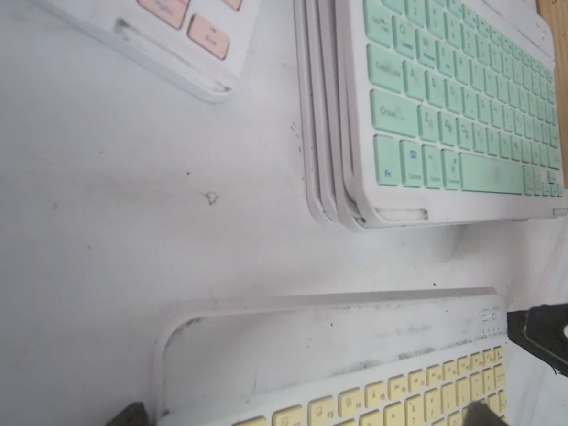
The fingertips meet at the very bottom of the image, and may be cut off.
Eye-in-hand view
hand lateral shift for the mint-green-keyed slim keyboard at pixel x=447, y=150: Right: 7 cm
hand lateral shift for the mint keyboard at pixel x=463, y=93: Right: 8 cm
the mint-green-keyed slim keyboard at pixel x=447, y=150 up/down offset (gripper frame): Up: 5 cm
